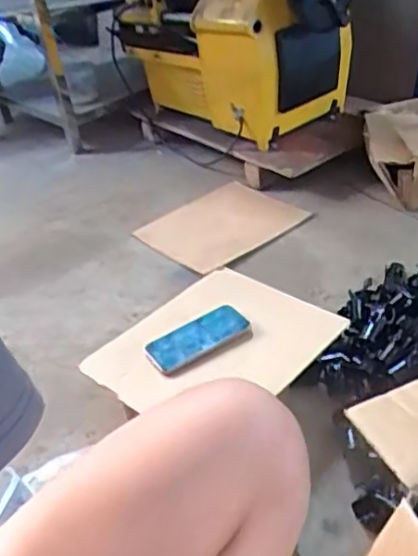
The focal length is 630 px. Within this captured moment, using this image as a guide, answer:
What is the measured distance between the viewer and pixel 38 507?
1.452ft

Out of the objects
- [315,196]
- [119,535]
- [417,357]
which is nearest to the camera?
[119,535]

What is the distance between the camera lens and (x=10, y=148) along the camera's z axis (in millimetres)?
2025

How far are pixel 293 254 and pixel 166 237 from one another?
0.895 feet

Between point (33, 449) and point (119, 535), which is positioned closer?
point (119, 535)

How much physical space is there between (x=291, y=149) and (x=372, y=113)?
266mm

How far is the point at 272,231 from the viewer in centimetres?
132.7

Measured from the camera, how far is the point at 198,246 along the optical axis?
130.3 cm

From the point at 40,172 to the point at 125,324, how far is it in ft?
2.70

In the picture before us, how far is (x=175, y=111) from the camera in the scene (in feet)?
5.80

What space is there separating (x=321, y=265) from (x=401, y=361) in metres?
0.39

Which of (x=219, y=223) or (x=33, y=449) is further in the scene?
(x=219, y=223)

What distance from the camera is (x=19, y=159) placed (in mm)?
1908

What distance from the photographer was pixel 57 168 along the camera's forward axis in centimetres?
181.3

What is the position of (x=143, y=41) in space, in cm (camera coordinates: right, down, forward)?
(-18.3, -66.2, 176.3)

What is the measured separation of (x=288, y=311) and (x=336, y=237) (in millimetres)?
430

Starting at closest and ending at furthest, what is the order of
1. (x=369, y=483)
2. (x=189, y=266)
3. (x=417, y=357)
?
(x=369, y=483)
(x=417, y=357)
(x=189, y=266)

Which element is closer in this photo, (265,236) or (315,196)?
(265,236)

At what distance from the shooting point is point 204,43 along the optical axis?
4.993 ft

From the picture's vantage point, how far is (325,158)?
1415 millimetres

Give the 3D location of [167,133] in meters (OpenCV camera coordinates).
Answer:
(-0.117, -0.409, 1.790)

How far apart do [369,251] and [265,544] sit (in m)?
0.89

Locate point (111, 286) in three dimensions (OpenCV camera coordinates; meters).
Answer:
(-0.195, 0.016, 1.290)
